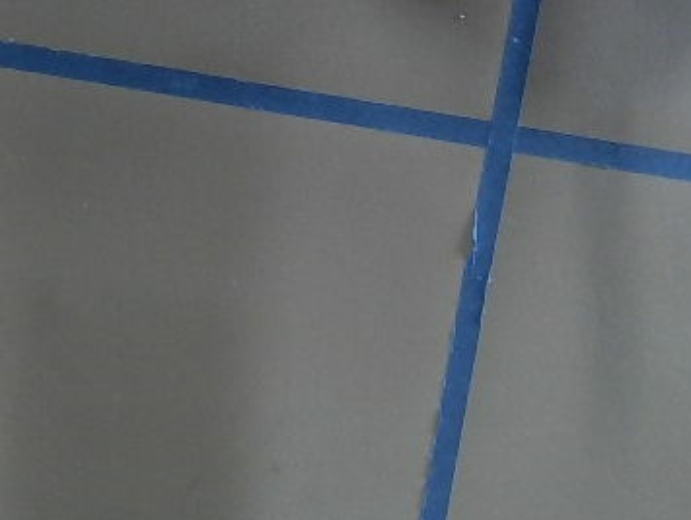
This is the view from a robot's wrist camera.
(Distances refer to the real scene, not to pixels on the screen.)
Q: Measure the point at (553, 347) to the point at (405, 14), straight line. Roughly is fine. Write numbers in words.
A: one hundred thirty-eight millimetres
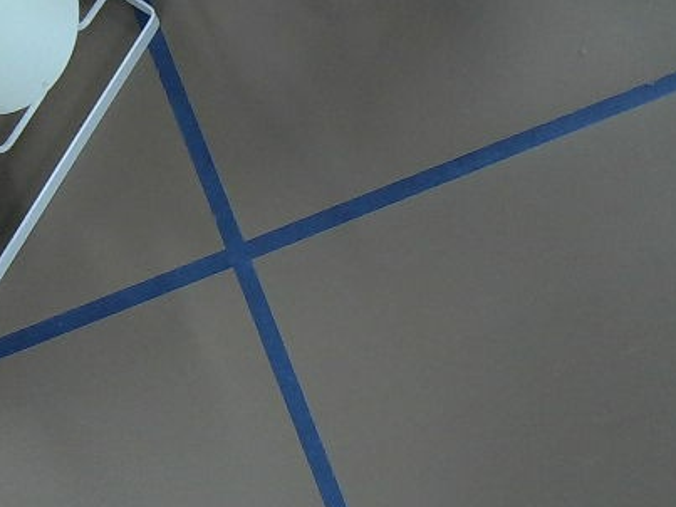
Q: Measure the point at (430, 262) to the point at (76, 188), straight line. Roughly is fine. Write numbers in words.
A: one hundred eighty-four millimetres
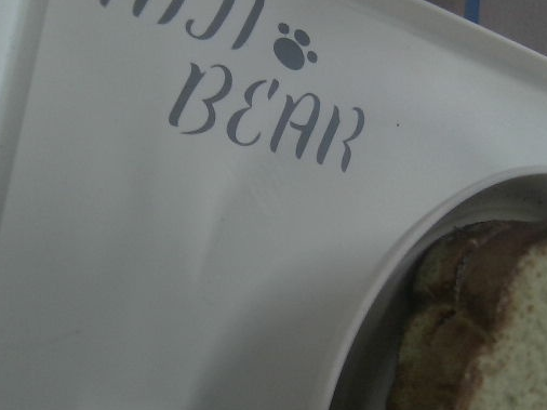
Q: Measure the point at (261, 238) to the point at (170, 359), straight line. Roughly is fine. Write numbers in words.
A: fifty-five millimetres
